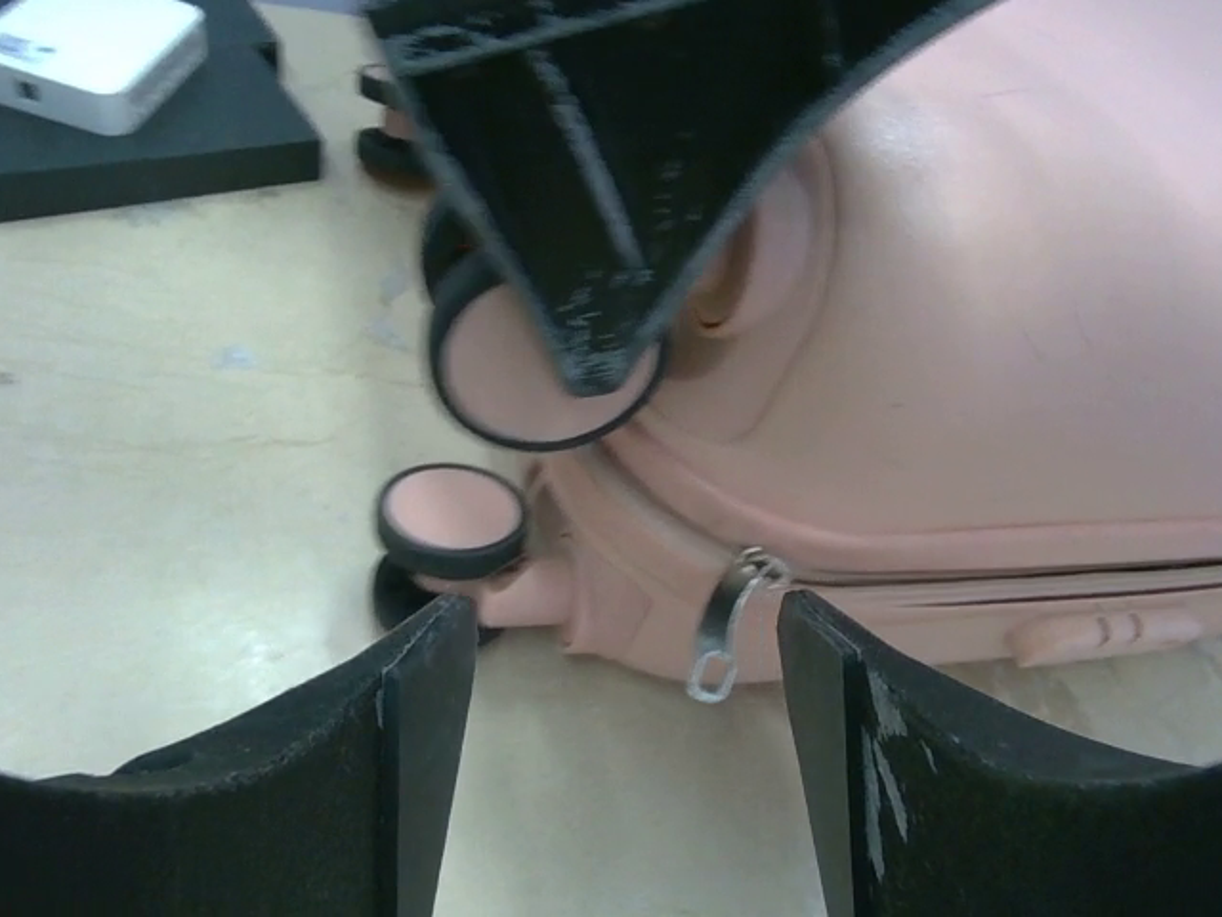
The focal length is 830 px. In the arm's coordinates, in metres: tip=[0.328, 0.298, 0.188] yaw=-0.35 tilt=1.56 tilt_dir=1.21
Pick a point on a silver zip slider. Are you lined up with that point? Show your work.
Silver zip slider: at (760, 572)
Where the gripper would land if lowered straight down: (476, 891)
Gap right in the picture ≈ 0.054 m
Gap up in the picture ≈ 0.055 m
Picture right, in the arm's axes = (cos(yaw), sin(yaw)) = (cos(-0.35), sin(-0.35)) = (0.939, -0.343)
Picture up, in the arm's axes = (-sin(yaw), cos(yaw)) = (0.343, 0.939)
Move = gap right · picture right + gap up · picture up = 0.054 · (0.939, -0.343) + 0.055 · (0.343, 0.939) = (0.070, 0.033) m
New position = tip + move = (0.328, 0.298) + (0.070, 0.033) = (0.398, 0.331) m
Length of the move = √(0.070² + 0.033²) = 0.077 m
Lined up (within 0.02 m)? 0.077 ≥ 0.02, so no
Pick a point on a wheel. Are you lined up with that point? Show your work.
Wheel: at (495, 383)
Where the gripper would land if lowered straight down: (476, 891)
Gap right in the picture ≈ -0.029 m, after correcting for the viewing angle (in raw pixels, the point is right of the landing spot)
Gap up in the picture ≈ 0.059 m
Picture right, in the arm's axes = (cos(yaw), sin(yaw)) = (cos(-0.35), sin(-0.35)) = (0.939, -0.343)
Picture up, in the arm's axes = (-sin(yaw), cos(yaw)) = (0.343, 0.939)
Move = gap right · picture right + gap up · picture up = -0.029 · (0.939, -0.343) + 0.059 · (0.343, 0.939) = (-0.007, 0.065) m
New position = tip + move = (0.328, 0.298) + (-0.007, 0.065) = (0.321, 0.363) m
Length of the move = √((-0.007)² + 0.065²) = 0.065 m
Lined up (within 0.02 m)? 0.065 ≥ 0.02, so no
